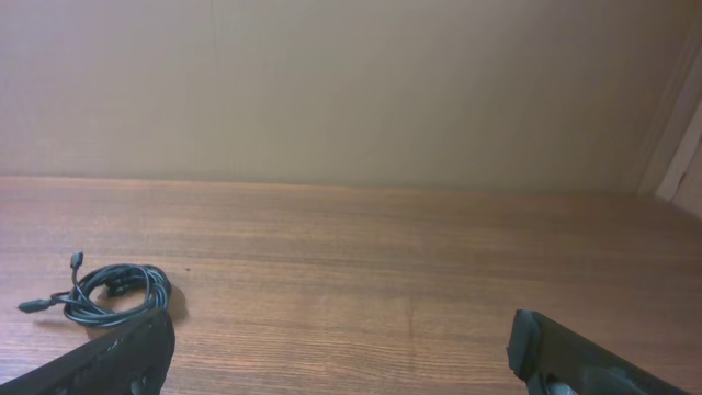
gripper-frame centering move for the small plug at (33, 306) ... 0.302 meters to the left, 0.165 meters down.
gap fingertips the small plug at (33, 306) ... 0.392 meters.
